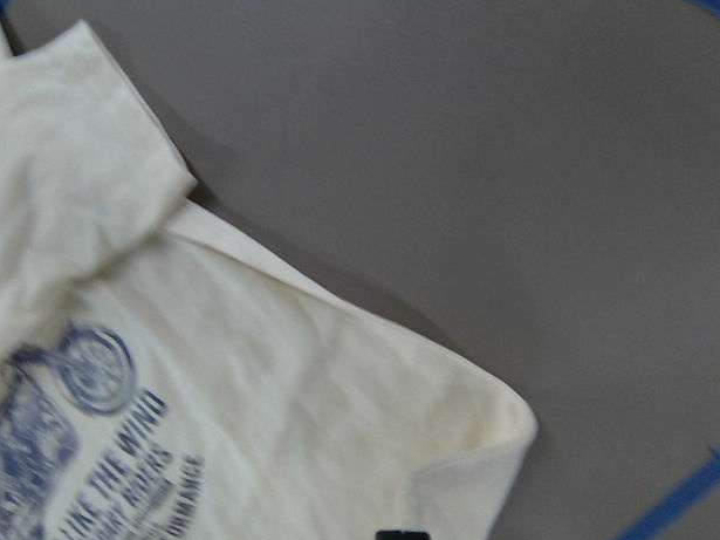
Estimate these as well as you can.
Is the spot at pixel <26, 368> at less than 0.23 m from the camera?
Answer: nope
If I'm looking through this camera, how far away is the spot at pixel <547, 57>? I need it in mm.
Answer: 224 mm
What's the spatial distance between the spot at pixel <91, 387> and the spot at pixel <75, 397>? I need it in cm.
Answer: 1.2 cm
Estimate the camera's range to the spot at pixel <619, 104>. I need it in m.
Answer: 0.220 m
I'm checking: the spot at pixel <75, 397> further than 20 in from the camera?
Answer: nope
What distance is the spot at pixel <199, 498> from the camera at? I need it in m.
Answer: 0.283 m
